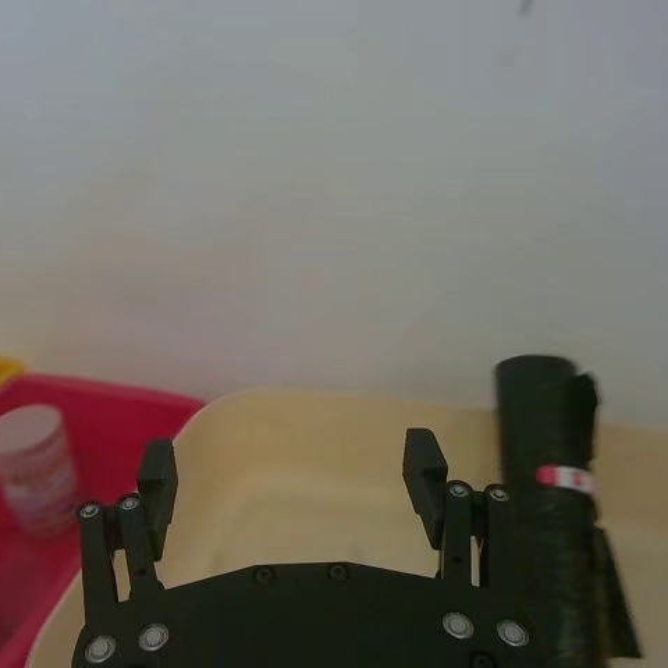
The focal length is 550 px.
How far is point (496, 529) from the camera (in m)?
0.14
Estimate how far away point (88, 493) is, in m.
0.41
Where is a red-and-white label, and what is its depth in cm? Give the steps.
Pixel: (564, 478)
Edges: (538, 471), (593, 483)
Apparent size = sqrt((593 - 538)**2 + (483 - 471)**2) = 56 px
Real size ~ 2.7 cm
Depth = focal length * real size / apparent size = 550 * 2.7 / 56 = 26.5 cm
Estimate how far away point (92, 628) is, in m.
0.10
